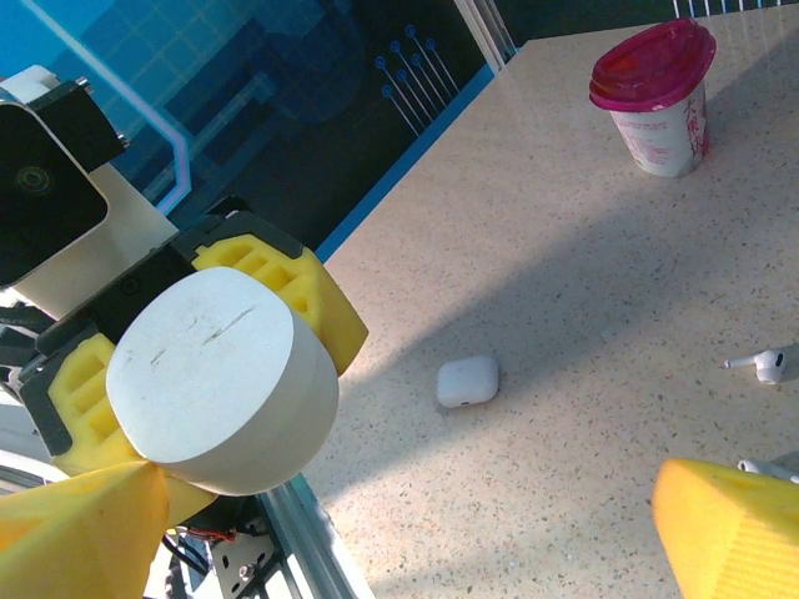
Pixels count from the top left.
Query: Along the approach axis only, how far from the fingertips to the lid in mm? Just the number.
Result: 371
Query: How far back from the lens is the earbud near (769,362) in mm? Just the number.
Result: 306
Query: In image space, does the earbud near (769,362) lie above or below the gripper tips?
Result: above
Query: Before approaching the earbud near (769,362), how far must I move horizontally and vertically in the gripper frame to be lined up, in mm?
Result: 231 to the right / 96 down
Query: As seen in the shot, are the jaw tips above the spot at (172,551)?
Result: yes
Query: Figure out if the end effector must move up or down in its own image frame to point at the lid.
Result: up
